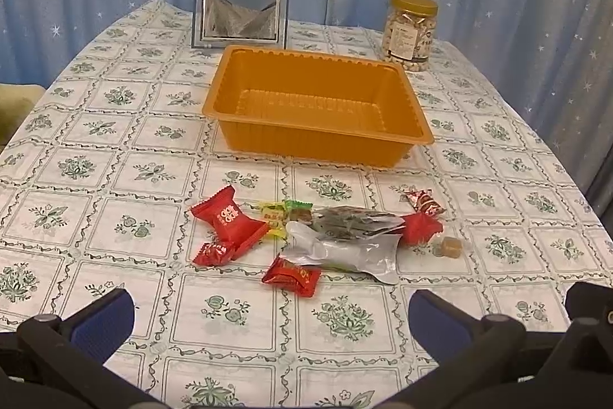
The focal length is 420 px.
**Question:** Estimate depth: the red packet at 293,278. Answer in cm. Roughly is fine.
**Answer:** 36 cm

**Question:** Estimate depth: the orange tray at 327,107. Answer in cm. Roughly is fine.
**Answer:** 63 cm

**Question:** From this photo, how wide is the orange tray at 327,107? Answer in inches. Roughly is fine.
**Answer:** 11 in

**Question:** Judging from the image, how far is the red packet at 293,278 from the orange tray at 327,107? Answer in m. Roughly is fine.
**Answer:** 0.34 m

